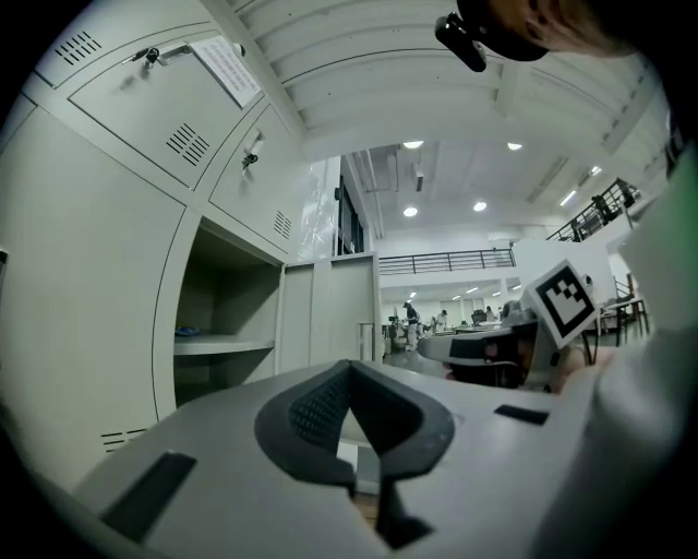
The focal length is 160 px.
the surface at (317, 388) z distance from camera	71 millimeters.
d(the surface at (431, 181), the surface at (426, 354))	5833 millimeters.
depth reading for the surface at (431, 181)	4369 millimeters.
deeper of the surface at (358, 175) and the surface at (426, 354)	The surface at (358, 175).
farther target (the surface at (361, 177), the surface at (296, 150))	The surface at (361, 177).
